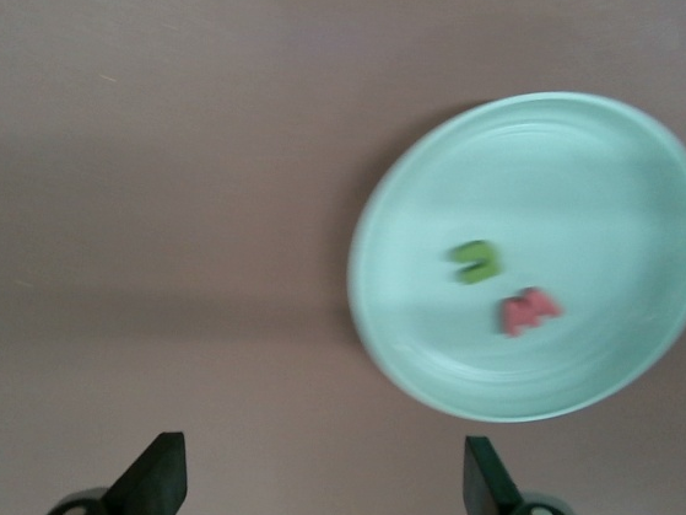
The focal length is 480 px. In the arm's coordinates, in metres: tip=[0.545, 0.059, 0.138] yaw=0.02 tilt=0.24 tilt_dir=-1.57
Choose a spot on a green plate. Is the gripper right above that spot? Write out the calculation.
Green plate: pixel (603, 148)
Where the gripper would land: (341, 289)
Offset right in the picture ≈ 0.143 m
Offset up in the picture ≈ 0.087 m
Picture right, in the arm's axes = (cos(yaw), sin(yaw)) = (cos(0.02), sin(0.02)) = (1.000, 0.020)
Picture up, in the arm's axes = (-sin(yaw), cos(yaw)) = (-0.020, 1.000)
Move = offset right × picture right + offset up × picture up = 0.143 × (1.000, 0.020) + 0.087 × (-0.020, 1.000) = (0.141, 0.090) m
Goal = tip + move = (0.545, 0.059) + (0.141, 0.090) = (0.686, 0.149) m
Distance to move = √(0.141² + 0.090²) = 0.167 m
Lined up (within 0.02 m)? 0.167 ≥ 0.02, so no
